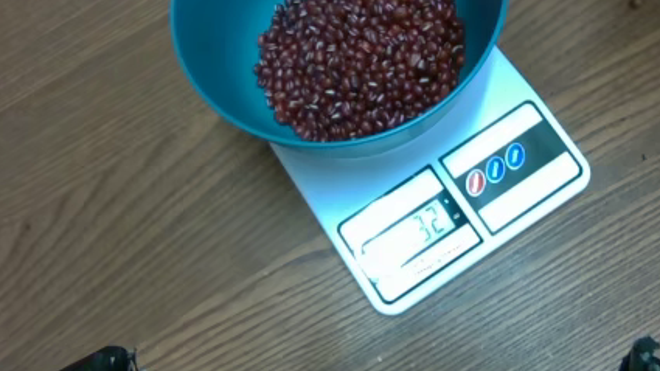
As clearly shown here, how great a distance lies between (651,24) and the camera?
316mm

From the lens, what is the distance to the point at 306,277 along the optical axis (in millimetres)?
316

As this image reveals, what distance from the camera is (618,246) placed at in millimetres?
282

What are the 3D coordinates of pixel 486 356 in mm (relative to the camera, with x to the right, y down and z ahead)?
(91, 99, 280)

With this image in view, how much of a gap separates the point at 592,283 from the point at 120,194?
311mm

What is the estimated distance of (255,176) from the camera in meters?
0.344

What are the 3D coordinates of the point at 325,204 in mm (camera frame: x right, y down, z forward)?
(-2, 11, 305)

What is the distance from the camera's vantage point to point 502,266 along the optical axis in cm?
29.3

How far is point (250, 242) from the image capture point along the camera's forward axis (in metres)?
0.331

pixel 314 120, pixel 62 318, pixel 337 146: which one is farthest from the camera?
pixel 62 318

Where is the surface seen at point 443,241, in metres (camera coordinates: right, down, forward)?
(0.066, 0.033, 0.289)

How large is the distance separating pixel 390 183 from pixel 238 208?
105mm

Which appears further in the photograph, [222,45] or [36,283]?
[36,283]

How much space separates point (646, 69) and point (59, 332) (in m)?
0.416

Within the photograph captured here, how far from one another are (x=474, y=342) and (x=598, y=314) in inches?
2.89

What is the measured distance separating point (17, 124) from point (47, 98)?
0.028 meters

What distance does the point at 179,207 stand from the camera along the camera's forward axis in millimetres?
349

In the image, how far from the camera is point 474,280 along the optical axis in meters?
0.294

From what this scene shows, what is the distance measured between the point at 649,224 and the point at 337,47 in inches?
8.38

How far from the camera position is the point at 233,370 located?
1.014 ft

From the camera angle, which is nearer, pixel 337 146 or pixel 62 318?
pixel 337 146

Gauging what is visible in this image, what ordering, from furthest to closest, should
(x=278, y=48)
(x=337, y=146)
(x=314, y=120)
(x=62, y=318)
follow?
1. (x=62, y=318)
2. (x=278, y=48)
3. (x=314, y=120)
4. (x=337, y=146)
